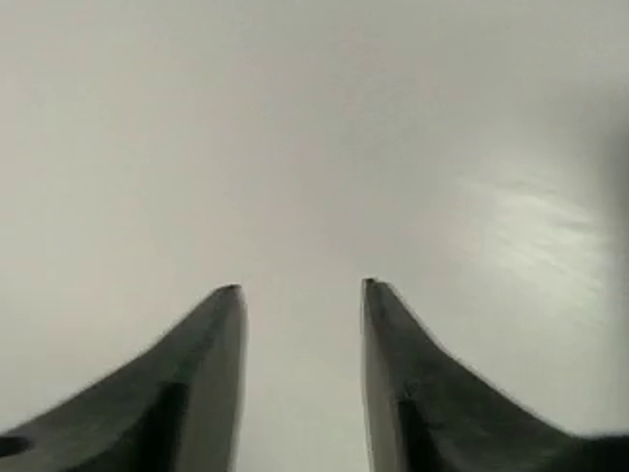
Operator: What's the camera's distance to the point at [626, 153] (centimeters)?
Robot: Depth: 29.9 cm.
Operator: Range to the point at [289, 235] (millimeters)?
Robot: The point at [289, 235] sits about 313 mm away.
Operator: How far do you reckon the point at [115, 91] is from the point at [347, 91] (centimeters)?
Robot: About 10.2 cm apart.
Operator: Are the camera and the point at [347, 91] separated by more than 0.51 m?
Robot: no
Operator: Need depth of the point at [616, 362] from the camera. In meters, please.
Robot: It's roughly 0.288 m from the lens.
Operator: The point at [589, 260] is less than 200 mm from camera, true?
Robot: no
